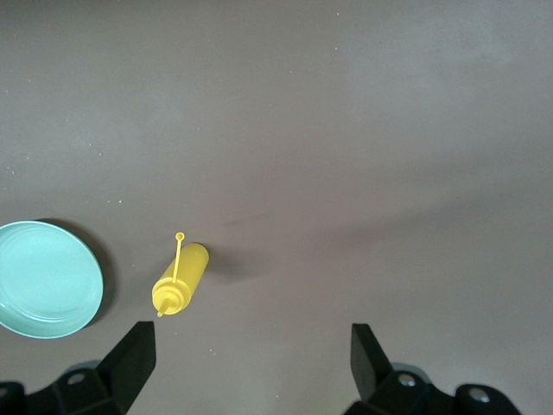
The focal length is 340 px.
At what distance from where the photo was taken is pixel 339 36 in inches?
18.69

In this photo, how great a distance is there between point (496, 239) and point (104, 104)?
65.0 cm

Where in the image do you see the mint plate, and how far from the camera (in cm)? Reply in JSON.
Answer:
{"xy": [43, 277], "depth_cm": 53.9}

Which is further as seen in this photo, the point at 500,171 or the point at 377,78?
the point at 500,171

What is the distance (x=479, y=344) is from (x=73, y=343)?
712 millimetres

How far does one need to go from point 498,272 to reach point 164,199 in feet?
1.848

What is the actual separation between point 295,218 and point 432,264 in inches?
9.55

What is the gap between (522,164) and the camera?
0.520 meters

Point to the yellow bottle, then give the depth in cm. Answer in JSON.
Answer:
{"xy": [180, 280], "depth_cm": 40.6}

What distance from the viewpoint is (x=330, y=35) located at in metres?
0.474

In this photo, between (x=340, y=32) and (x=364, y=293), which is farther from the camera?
(x=364, y=293)

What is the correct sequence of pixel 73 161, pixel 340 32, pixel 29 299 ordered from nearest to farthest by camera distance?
pixel 340 32 < pixel 73 161 < pixel 29 299

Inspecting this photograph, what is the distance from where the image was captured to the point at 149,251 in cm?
53.8

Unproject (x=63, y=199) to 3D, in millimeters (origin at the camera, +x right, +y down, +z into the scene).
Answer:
(-336, -15, 517)

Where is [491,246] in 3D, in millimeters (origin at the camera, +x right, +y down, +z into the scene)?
(351, 62, 548)

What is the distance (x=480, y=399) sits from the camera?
96mm

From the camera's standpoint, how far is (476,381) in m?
0.603

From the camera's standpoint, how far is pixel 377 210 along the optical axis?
0.530 meters

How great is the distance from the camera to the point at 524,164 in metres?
0.520
